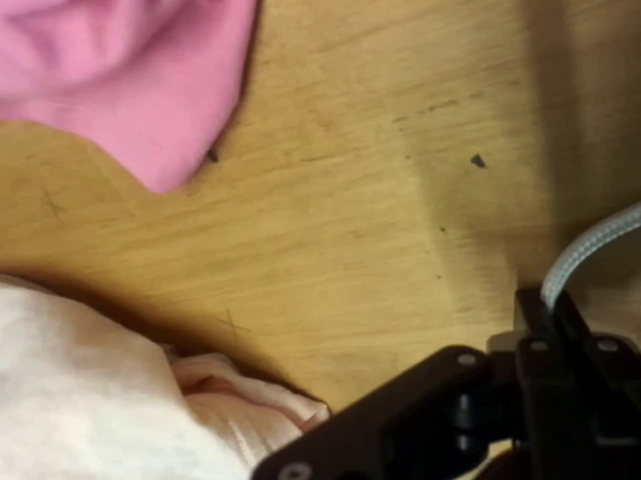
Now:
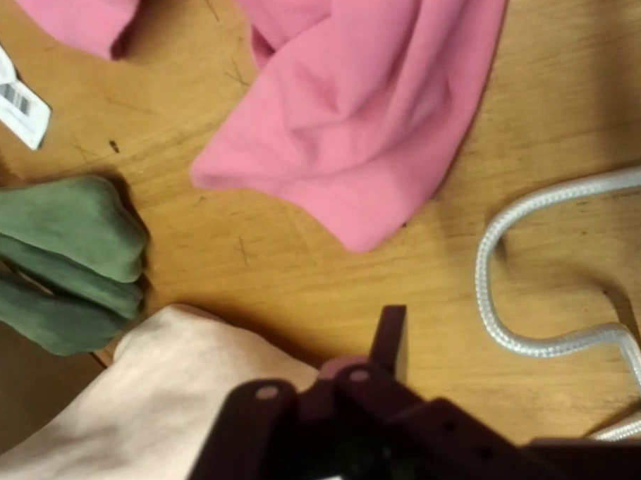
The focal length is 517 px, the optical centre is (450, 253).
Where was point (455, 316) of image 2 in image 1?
[293, 268]
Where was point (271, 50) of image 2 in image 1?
out of view
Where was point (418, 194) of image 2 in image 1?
[211, 116]
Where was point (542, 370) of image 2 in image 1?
[395, 326]
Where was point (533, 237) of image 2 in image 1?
[355, 166]
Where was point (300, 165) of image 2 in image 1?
[36, 69]
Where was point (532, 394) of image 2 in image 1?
[390, 355]
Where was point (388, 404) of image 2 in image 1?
on the gripper
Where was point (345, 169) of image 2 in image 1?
[101, 77]
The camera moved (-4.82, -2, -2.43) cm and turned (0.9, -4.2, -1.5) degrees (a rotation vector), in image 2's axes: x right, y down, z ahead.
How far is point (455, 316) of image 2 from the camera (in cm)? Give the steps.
Same point in image 1: (293, 268)
Lens distortion: small
Without the rotation = (293, 268) rotated by (-0.9, 4.2, 1.5) degrees = (333, 272)
Disparity in x = 333 - 455 = -122 px
Pixels from centre = 333 - 450 = -117 px
Depth = (focal length * move right - pixels from centre * move ahead) / disparity = (517 * (-4.82) - (-117) * (-2.43)) / (-122) = (-2491.94 - 284.31) / (-122) = -2776.25 / (-122) = 22.8 cm
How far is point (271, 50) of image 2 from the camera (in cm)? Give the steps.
Same point in image 1: out of view, so can't triangulate
Depth by eye ~ 16.8 cm
